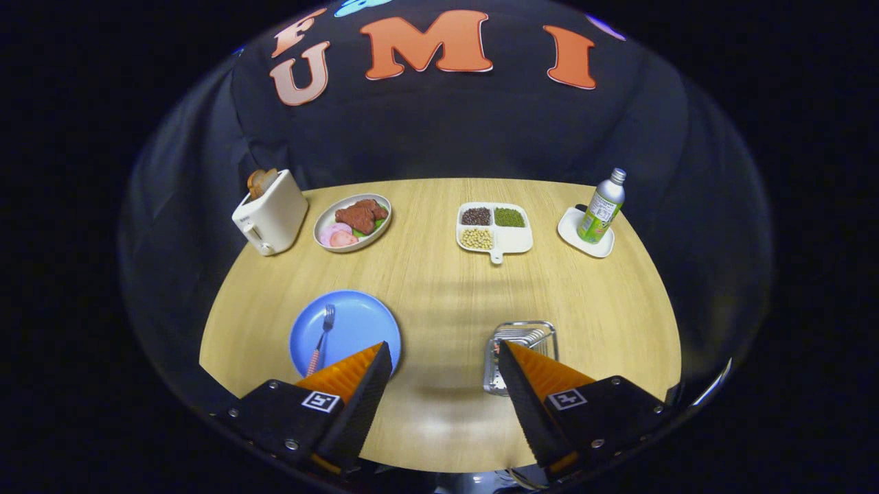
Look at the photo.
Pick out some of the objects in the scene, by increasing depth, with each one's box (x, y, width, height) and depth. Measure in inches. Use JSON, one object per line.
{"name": "metal wire basket", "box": [483, 321, 75, 75], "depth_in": 11.6}
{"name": "green silver bottle", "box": [577, 168, 49, 76], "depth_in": 12.0}
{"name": "blue plate", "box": [290, 290, 111, 86], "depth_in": 13.1}
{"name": "bread slice", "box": [255, 168, 23, 28], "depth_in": 15.2}
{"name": "white toaster", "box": [231, 169, 77, 87], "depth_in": 15.6}
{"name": "white divided tray", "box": [456, 202, 77, 62], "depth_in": 16.6}
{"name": "brown meat piece", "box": [335, 206, 40, 29], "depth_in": 19.0}
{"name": "bowl of food", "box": [314, 193, 78, 60], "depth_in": 19.1}

